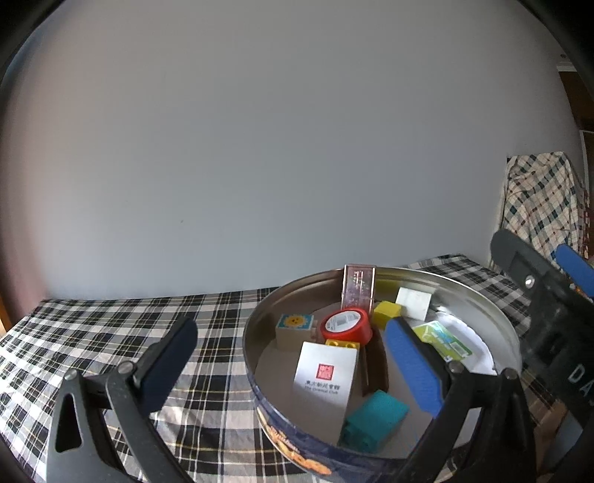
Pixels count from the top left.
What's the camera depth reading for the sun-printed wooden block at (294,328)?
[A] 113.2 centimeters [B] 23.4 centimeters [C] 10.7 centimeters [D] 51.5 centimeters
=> B
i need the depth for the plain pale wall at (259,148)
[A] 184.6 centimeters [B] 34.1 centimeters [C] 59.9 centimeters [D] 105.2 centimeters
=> B
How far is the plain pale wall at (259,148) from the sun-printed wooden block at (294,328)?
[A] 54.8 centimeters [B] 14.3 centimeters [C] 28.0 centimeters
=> C
